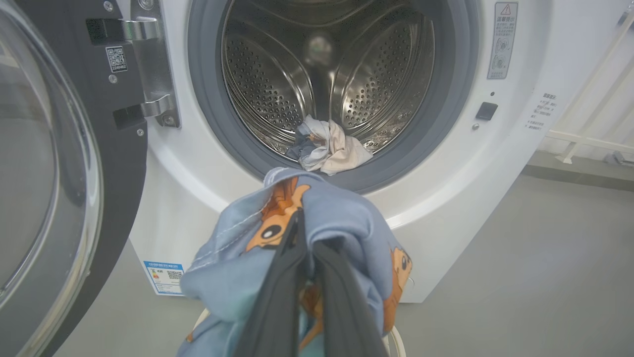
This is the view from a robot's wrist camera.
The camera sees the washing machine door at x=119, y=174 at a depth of 9.1 inches.
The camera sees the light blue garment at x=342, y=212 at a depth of 3.7 inches.
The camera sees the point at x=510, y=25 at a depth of 10.0 inches.
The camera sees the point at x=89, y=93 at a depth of 7.2 inches.
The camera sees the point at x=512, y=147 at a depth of 12.8 inches.
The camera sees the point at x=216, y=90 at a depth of 10.8 inches.
